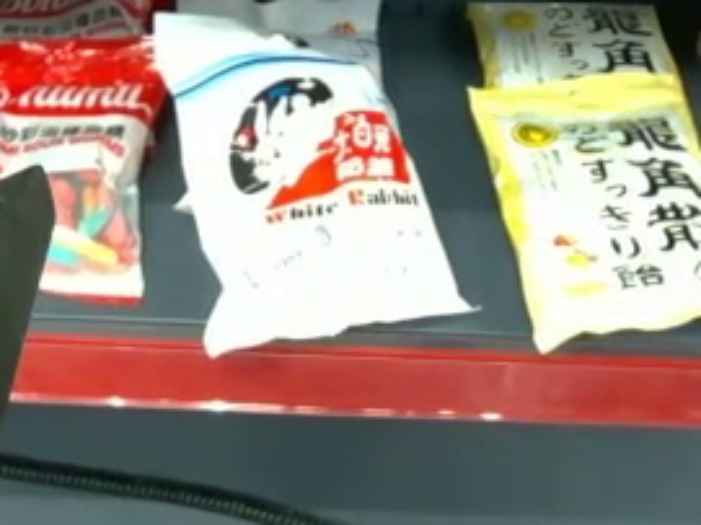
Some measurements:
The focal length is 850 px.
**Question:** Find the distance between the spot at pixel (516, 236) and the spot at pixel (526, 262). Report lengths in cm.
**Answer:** 1.9 centimetres

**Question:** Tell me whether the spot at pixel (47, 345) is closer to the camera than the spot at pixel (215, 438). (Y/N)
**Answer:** Y

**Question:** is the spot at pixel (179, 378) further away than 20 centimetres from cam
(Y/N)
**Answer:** Y

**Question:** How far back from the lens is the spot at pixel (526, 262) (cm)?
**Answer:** 44.8 centimetres

